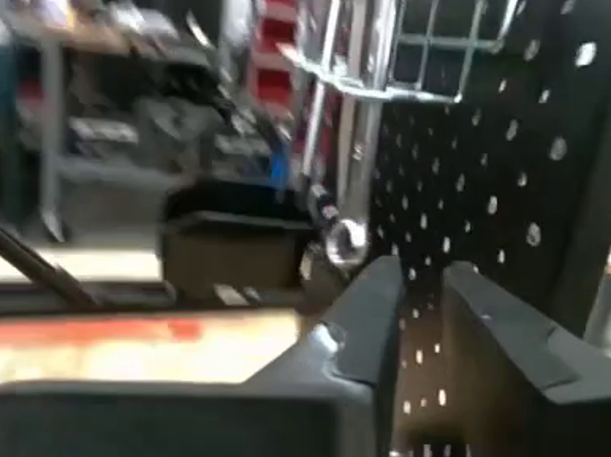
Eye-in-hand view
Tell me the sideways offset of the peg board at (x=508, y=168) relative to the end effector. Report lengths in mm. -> 32 mm right
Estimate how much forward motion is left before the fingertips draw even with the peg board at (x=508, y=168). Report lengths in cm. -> roughly 5.6 cm
